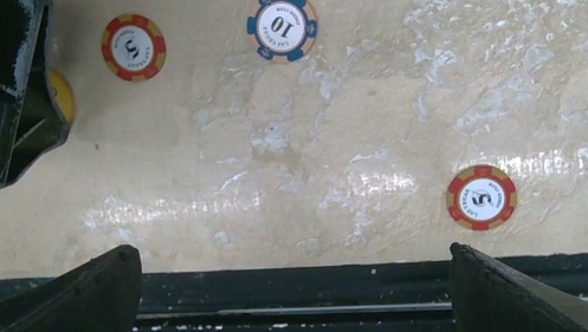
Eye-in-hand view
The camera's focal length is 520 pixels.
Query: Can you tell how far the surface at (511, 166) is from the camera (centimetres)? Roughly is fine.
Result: 29 cm
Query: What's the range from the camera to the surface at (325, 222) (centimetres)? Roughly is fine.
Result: 32 cm
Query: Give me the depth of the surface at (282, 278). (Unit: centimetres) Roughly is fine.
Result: 34 cm
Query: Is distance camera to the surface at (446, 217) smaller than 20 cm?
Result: nope
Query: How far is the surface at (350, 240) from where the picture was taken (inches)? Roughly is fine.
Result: 13 in
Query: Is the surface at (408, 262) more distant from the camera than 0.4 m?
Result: nope
